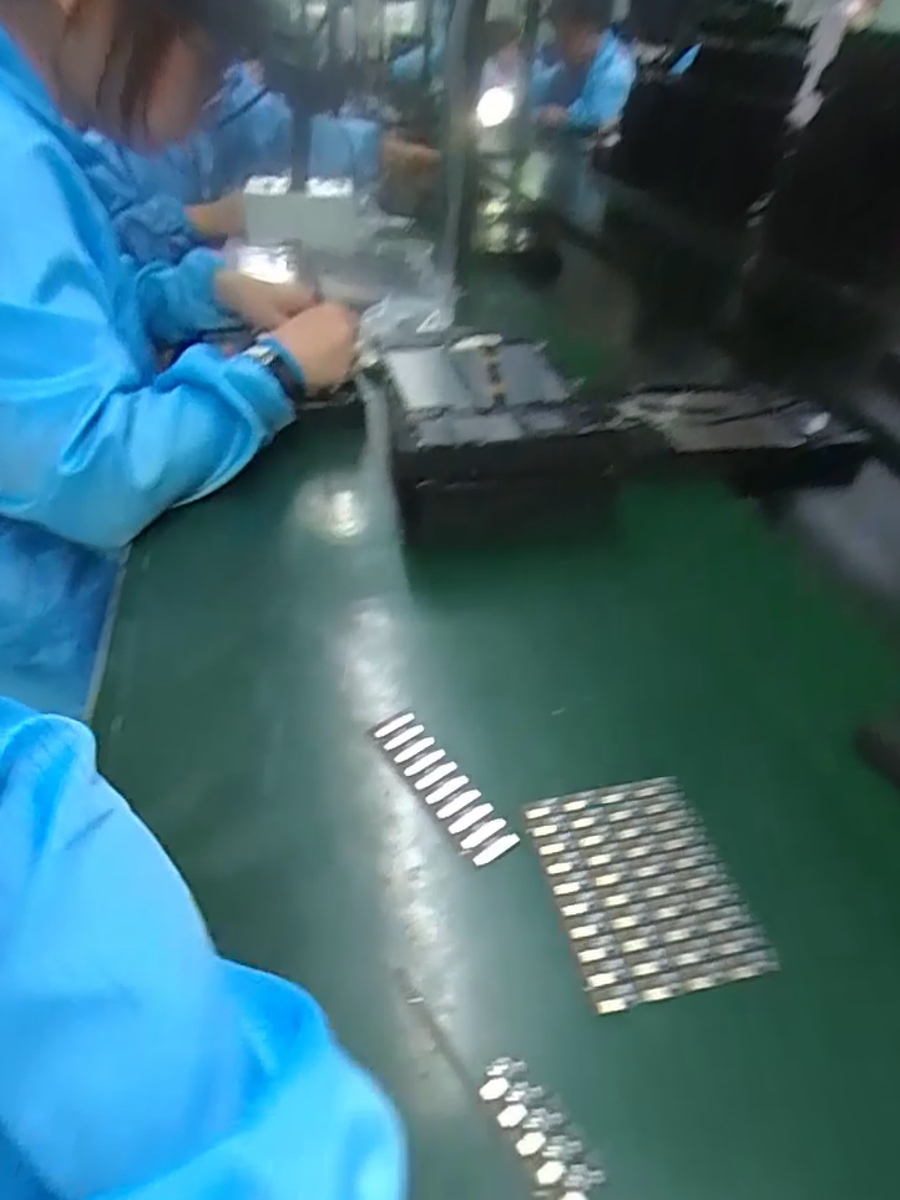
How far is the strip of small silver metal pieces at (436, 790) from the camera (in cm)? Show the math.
Opposite edges: (384, 719), (500, 859)
Physical span: about 9.2 cm
Span in the image = sqrt((500 - 384)^2 + (859 - 719)^2) = 182 px
Focal length: about 700 px
Distance from the camera = focal length * physical span / span in the image = 700 * 9.2 / 182 = 35.4 cm
